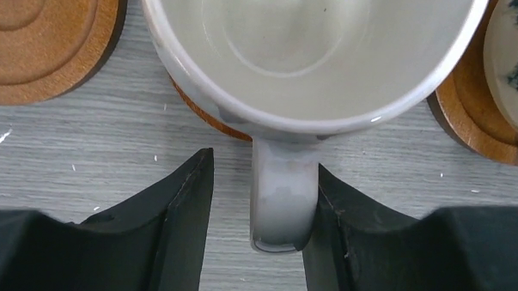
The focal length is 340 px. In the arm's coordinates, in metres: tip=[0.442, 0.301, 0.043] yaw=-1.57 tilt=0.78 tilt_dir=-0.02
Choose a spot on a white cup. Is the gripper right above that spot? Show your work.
White cup: at (305, 23)
Going straight down, the gripper lands at: (252, 157)
Error right in the picture: about 0.022 m
Error up in the picture: about 0.058 m
Picture right, in the arm's axes = (cos(yaw), sin(yaw)) = (cos(-1.57), sin(-1.57)) = (0.001, -1.000)
Picture up, in the arm's axes = (-sin(yaw), cos(yaw)) = (1.000, 0.001)
Move = error right * picture right + error up * picture up = 0.022 * (0.001, -1.000) + 0.058 * (1.000, 0.001) = (0.058, -0.022) m
New position = tip + move = (0.442, 0.301) + (0.058, -0.022) = (0.500, 0.279) m
Distance to move = sqrt(0.058^2 + (-0.022)^2) = 0.062 m
Lined up (within 0.02 m)? 0.062 >= 0.02, so no
